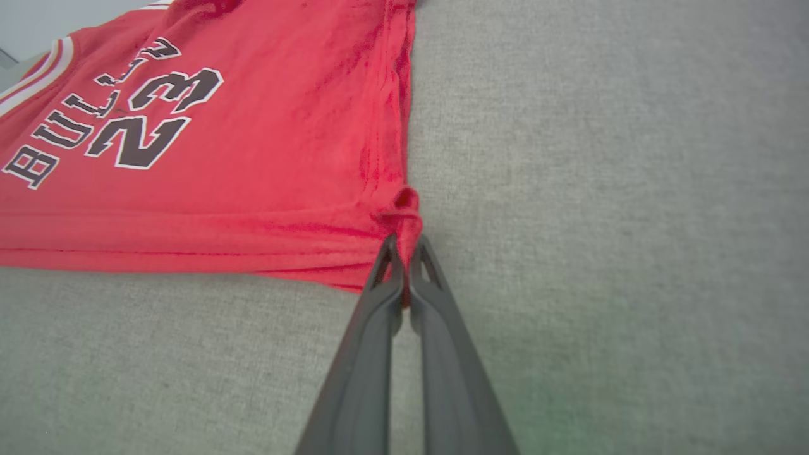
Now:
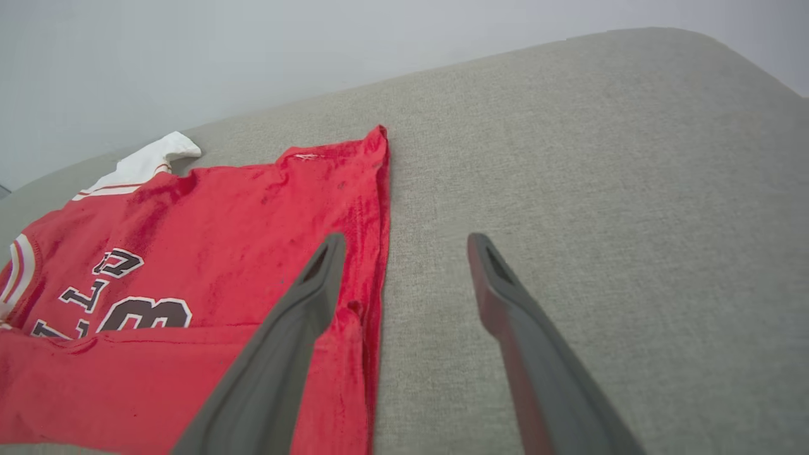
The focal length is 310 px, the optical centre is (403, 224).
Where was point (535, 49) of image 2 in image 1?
out of view
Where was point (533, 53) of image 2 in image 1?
out of view
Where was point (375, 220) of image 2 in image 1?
moved
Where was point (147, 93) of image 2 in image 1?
out of view
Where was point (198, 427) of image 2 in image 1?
on the gripper
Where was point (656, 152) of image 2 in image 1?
out of view
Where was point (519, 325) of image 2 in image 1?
on the gripper
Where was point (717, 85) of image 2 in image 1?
out of view
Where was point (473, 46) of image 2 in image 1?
out of view
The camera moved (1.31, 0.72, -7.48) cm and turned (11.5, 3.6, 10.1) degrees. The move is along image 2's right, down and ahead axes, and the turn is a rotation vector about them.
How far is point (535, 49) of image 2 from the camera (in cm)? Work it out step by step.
Same point in image 1: out of view, so can't triangulate
Depth by eye ~ 34.3 cm
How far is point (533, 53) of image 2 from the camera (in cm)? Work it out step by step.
Same point in image 1: out of view, so can't triangulate
Depth by eye ~ 33.5 cm
